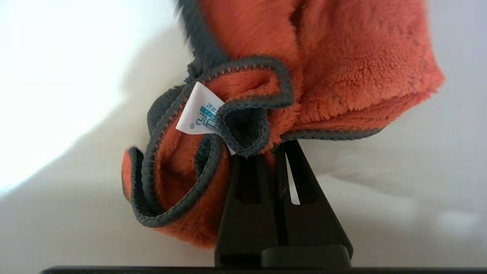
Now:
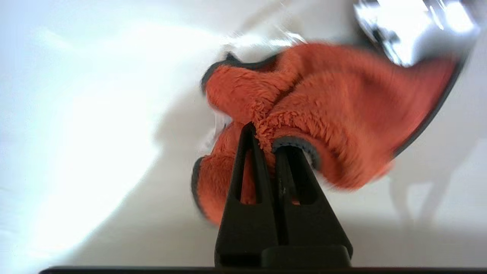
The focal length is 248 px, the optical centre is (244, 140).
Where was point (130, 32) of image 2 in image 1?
out of view
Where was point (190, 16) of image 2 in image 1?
out of view
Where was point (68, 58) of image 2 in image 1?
out of view
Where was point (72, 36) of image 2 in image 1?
out of view
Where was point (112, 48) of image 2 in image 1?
out of view
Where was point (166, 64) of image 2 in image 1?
out of view
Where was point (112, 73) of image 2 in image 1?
out of view
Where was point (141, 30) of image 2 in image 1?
out of view
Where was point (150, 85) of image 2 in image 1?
out of view
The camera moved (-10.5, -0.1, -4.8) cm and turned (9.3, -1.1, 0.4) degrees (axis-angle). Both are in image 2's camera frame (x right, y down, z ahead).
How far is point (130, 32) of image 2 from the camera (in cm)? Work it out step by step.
Same point in image 1: out of view, so can't triangulate
Depth by eye ≈ 18.1 cm
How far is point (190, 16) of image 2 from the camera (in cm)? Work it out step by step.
Same point in image 1: out of view, so can't triangulate
Depth by eye ≈ 17.7 cm
